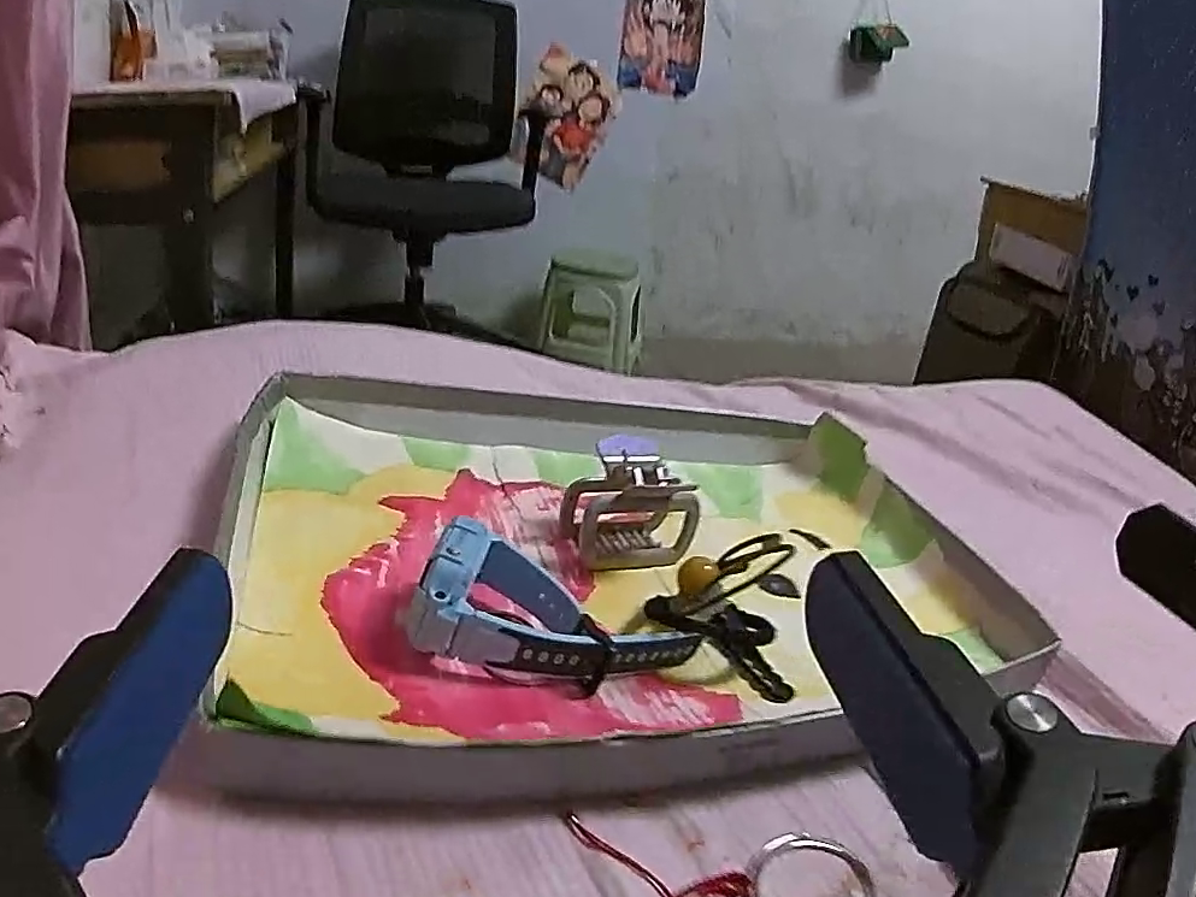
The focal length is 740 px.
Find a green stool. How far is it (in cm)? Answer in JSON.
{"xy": [593, 310], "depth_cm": 200.1}
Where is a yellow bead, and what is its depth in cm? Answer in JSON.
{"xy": [697, 577], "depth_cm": 29.0}
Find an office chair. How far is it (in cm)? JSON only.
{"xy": [424, 129], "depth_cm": 181.9}
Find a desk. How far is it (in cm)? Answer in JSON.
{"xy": [171, 141], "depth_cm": 86.3}
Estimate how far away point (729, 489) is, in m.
0.426
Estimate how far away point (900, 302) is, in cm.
250.4
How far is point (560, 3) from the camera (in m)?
1.967
